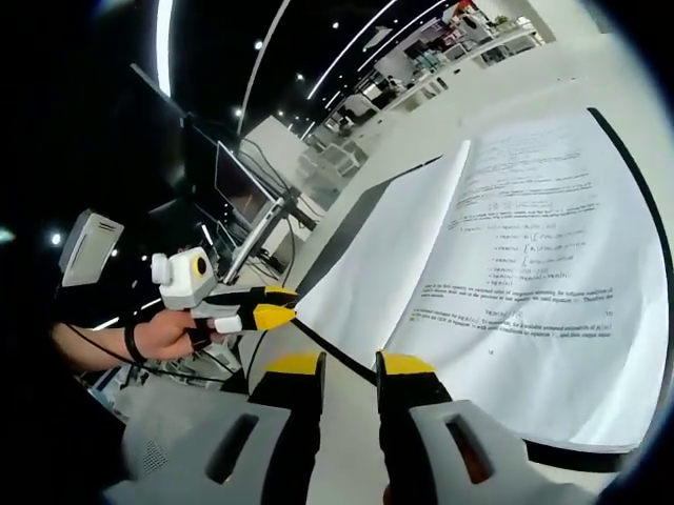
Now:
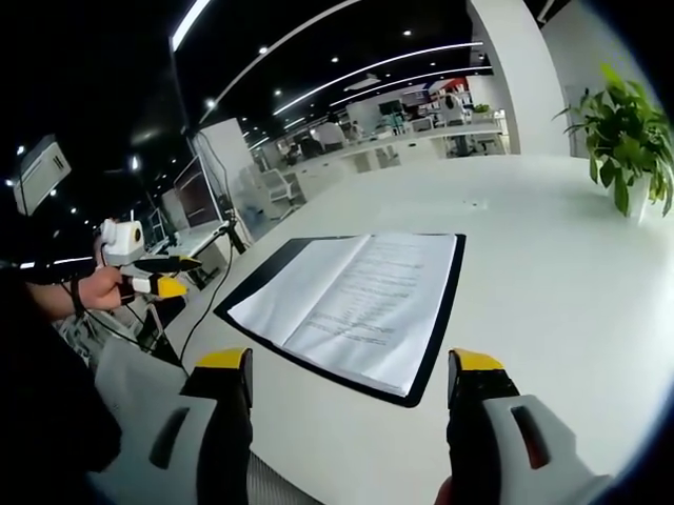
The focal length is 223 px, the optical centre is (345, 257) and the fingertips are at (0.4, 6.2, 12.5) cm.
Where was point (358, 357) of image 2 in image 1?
[555, 384]
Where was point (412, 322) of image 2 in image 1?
[637, 261]
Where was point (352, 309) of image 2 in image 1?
[503, 262]
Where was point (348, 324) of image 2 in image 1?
[507, 299]
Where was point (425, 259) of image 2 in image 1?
[576, 142]
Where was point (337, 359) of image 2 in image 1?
[505, 395]
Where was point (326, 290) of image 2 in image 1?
[438, 237]
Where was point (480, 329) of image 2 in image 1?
out of view
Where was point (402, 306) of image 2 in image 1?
[599, 230]
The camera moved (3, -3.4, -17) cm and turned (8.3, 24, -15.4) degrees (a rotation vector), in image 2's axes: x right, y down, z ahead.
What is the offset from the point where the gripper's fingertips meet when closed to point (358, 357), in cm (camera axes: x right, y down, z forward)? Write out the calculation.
Match in image 1: (555, 384)
Lens distortion: too large to triangulate
Depth ≈ 23.3 cm
Right of the camera ≈ 1.5 cm
Down from the camera ≈ 11.3 cm
Offset = (right, down, depth) − fingertips = (1.5, 11.3, 23.3) − (0.4, 6.2, 12.5) = (1.1, 5.1, 10.8) cm
Between the fingers? no
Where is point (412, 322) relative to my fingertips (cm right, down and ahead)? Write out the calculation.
Match in image 1: (637, 261)
Lens distortion: too large to triangulate
Depth ≈ 25.0 cm
Right of the camera ≈ 8.0 cm
Down from the camera ≈ 7.8 cm
Offset = (right, down, depth) − fingertips = (8.0, 7.8, 25.0) − (0.4, 6.2, 12.5) = (7.6, 1.6, 12.5) cm
Between the fingers? no
